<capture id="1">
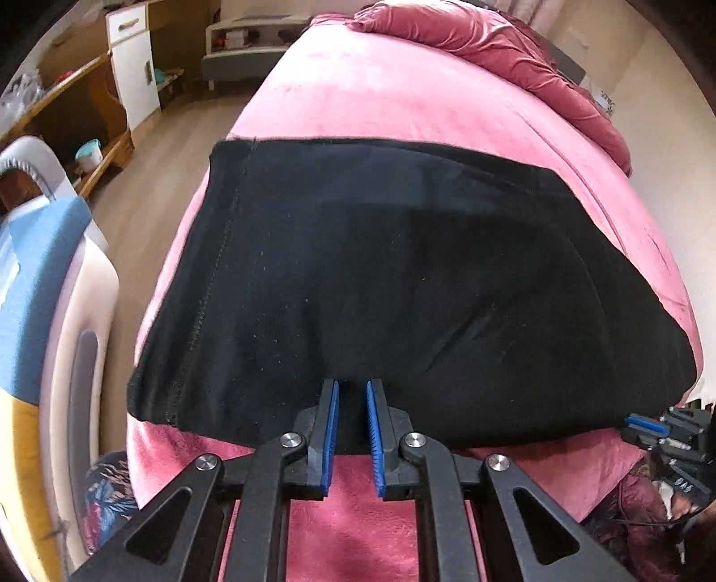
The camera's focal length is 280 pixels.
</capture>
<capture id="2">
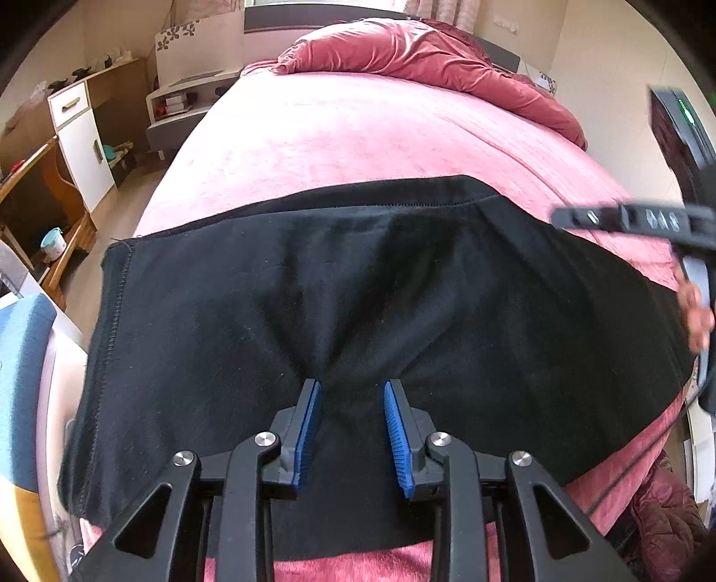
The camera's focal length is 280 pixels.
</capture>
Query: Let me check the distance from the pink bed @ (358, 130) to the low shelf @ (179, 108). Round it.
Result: Somewhere around 142 cm.
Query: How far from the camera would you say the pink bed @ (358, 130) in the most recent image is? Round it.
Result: It's roughly 32 cm from the lens.
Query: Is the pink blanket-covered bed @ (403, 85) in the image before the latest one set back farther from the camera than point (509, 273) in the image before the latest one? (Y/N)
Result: Y
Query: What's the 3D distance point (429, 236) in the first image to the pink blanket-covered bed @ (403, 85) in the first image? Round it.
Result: They're about 35 cm apart.
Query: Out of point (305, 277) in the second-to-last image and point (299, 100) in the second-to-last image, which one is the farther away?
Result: My answer is point (299, 100) in the second-to-last image.
